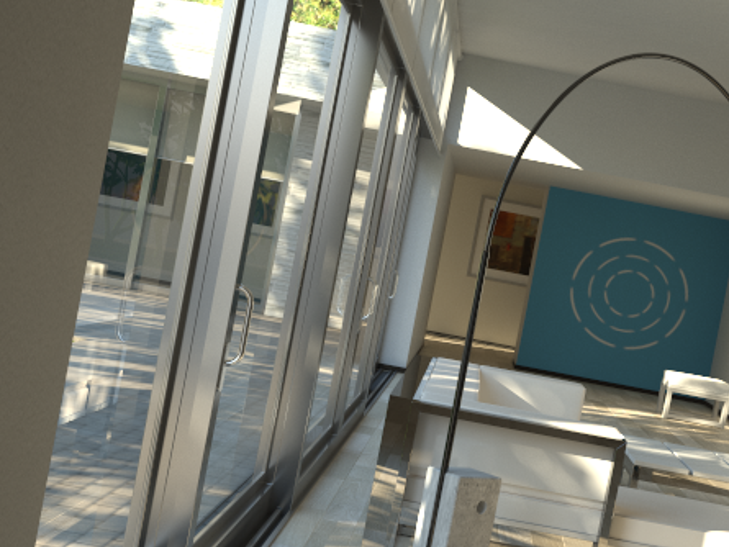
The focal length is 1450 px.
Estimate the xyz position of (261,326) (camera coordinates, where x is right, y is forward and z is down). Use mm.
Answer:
(-356, 5144, 187)

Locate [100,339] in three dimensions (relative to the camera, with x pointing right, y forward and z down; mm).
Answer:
(-582, 3313, 149)

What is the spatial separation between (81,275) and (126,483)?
1.77 metres

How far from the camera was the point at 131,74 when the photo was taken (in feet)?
10.3

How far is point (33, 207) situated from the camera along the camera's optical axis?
1.91 m

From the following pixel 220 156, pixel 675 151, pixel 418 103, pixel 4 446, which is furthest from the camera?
pixel 675 151

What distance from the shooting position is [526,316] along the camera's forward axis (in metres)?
17.0

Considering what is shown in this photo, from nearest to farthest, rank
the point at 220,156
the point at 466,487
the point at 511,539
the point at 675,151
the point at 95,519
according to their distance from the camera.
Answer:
the point at 95,519
the point at 220,156
the point at 466,487
the point at 511,539
the point at 675,151

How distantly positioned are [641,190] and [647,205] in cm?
214

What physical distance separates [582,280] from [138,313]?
1367 centimetres

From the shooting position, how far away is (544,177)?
1574 centimetres

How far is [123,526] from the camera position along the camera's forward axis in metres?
3.93

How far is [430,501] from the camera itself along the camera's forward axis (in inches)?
186

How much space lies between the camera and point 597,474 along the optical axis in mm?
5134

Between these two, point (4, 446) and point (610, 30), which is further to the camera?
point (610, 30)

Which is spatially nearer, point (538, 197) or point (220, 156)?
point (220, 156)

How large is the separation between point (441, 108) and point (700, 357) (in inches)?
243

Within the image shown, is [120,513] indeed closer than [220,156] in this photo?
Yes

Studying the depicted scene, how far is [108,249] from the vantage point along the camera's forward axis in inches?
127

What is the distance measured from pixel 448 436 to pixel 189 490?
3.06 feet

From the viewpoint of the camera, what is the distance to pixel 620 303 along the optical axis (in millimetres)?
16919

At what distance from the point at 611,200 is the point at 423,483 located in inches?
478

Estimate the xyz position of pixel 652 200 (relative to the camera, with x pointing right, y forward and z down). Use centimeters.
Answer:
(321, 1599, -82)
